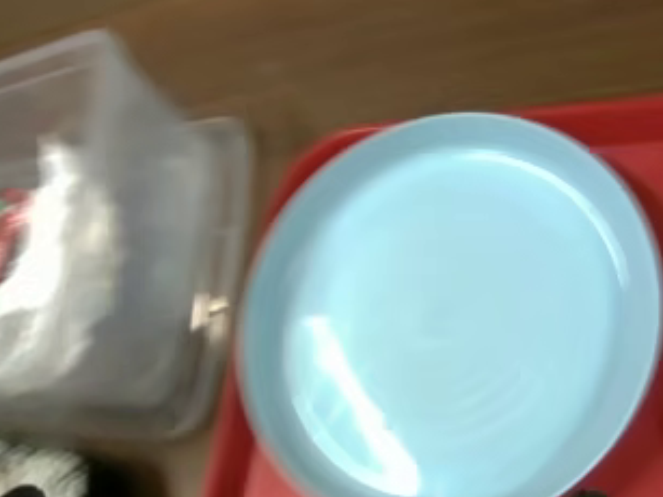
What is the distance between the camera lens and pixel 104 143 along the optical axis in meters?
0.321

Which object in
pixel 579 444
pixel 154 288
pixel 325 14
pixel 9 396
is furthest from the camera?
pixel 325 14

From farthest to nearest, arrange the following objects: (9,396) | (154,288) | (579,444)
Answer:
1. (154,288)
2. (9,396)
3. (579,444)

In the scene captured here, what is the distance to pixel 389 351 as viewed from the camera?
1.047 feet

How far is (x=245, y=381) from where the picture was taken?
0.326 metres

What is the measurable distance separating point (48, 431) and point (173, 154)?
0.581 ft

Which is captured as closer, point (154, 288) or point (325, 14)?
point (154, 288)

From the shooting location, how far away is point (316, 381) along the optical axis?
331 mm

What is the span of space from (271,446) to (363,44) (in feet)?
0.755

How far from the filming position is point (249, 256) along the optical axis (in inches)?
14.98

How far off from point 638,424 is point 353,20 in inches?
10.67

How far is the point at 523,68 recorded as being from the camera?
0.347 metres

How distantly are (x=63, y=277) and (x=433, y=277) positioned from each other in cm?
16.4

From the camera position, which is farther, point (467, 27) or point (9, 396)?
point (467, 27)

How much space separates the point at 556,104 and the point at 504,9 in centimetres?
6.8

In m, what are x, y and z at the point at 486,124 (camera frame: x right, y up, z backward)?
(0.070, 0.056, -0.322)

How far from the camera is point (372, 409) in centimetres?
31.3

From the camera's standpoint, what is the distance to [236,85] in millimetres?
443

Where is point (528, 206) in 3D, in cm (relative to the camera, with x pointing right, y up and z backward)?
(8.6, 1.8, -31.1)

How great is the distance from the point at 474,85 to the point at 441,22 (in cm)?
4.9

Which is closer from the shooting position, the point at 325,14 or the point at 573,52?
the point at 573,52

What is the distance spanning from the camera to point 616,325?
273mm

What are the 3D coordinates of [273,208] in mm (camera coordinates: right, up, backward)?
(-32, 21, -377)
